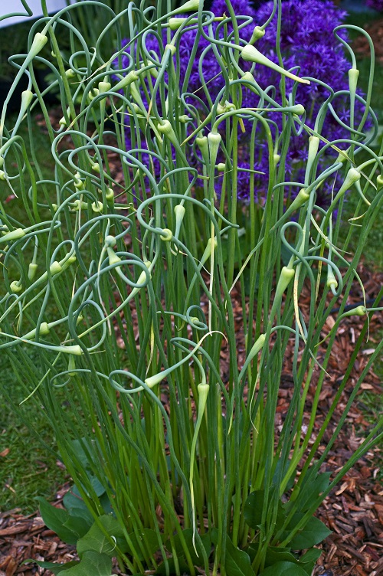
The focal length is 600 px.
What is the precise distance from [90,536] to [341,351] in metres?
1.22

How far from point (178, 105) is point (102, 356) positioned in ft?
1.68

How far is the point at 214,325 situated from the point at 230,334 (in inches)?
5.1

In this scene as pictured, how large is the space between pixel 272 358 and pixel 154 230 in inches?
14.0

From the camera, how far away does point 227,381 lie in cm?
196

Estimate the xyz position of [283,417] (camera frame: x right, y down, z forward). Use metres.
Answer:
(0.29, 0.40, 1.88)

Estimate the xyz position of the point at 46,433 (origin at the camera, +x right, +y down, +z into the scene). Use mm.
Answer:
(-457, 459, 1886)

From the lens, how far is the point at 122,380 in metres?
1.31

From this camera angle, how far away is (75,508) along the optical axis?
4.52 ft

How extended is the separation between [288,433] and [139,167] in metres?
0.54

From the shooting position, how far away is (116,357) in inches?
49.2

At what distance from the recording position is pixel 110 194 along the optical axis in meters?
1.05

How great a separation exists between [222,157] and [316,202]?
1.29ft

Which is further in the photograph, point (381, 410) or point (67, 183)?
point (381, 410)

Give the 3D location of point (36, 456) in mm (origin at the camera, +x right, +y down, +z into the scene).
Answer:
(-474, 516, 1829)

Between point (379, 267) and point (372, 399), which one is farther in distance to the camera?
point (379, 267)

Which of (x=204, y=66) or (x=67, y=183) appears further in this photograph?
(x=204, y=66)

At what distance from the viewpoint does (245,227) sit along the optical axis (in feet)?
7.36

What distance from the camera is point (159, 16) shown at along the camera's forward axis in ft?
3.45

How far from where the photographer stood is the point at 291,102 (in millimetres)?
1031

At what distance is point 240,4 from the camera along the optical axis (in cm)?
201

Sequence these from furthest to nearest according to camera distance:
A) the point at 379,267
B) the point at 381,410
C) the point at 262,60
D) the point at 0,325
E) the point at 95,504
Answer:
1. the point at 379,267
2. the point at 381,410
3. the point at 95,504
4. the point at 0,325
5. the point at 262,60

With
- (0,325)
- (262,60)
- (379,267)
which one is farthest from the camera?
(379,267)
